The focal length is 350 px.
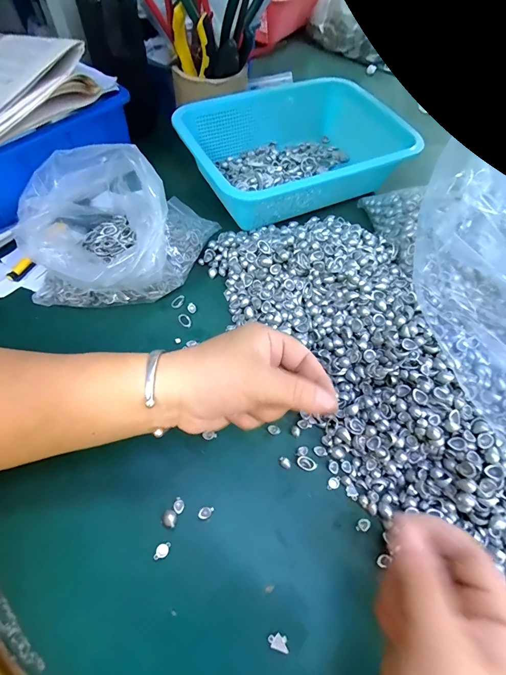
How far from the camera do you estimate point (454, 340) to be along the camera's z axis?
29.3 cm

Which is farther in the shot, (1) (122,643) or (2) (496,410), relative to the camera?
(2) (496,410)

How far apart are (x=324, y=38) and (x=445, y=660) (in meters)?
0.882

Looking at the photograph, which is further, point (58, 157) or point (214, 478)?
point (58, 157)

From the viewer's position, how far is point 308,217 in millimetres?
433

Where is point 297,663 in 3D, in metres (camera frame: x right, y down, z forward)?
(0.028, 0.204, 0.217)

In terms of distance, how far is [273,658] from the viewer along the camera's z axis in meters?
0.218

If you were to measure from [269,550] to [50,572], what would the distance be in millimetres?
152

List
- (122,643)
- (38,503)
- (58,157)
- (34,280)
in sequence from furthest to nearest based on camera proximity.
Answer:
(34,280) > (58,157) > (38,503) > (122,643)

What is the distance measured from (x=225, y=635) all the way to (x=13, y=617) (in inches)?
5.39

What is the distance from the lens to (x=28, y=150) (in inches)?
14.12

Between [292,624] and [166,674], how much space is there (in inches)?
3.23

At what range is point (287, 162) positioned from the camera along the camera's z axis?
0.476m

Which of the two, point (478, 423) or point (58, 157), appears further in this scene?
point (58, 157)

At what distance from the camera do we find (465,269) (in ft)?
1.101

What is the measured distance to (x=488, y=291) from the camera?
0.323m

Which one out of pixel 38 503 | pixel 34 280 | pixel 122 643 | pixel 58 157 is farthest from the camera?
pixel 34 280

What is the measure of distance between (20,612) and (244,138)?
1.731 ft

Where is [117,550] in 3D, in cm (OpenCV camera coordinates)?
(-9.5, 15.0, 24.4)

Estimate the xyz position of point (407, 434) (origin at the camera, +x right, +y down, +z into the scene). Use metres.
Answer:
(0.123, 0.077, 0.276)

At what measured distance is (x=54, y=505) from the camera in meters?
0.257

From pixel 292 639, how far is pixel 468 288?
1.053 feet

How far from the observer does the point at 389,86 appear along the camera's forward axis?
24.03 inches
